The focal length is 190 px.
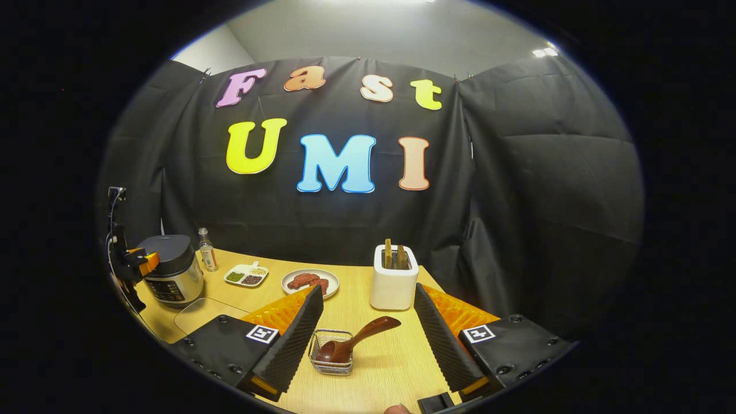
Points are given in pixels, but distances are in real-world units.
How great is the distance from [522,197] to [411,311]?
66.0cm

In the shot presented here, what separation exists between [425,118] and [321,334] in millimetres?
1210

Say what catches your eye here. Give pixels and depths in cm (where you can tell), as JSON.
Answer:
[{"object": "cooker", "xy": [169, 270]}, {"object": "clear mat", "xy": [201, 316]}, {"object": "white box", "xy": [394, 283], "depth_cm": 43.9}, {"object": "small bottle", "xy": [206, 253]}, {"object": "wooden spoon", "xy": [351, 342], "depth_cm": 18.7}, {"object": "small wire holder", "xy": [330, 361]}]

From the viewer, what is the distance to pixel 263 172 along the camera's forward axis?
30.50 inches

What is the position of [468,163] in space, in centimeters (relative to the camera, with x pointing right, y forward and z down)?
(55.3, 89.1, -29.7)

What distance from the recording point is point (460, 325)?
0.075m

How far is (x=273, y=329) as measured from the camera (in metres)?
0.065

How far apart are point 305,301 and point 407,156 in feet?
3.046

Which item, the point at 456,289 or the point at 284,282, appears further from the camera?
the point at 456,289

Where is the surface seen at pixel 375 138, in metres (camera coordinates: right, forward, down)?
(0.030, 0.877, -0.414)

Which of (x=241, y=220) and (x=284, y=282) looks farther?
(x=241, y=220)

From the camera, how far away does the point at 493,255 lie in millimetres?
689

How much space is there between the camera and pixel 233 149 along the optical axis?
70.9 centimetres

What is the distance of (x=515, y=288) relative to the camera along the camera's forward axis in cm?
51.9

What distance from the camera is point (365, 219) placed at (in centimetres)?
90.7

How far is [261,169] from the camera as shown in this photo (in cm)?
76.3

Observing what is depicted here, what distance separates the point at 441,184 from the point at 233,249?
1208mm

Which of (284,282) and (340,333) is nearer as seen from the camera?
(340,333)
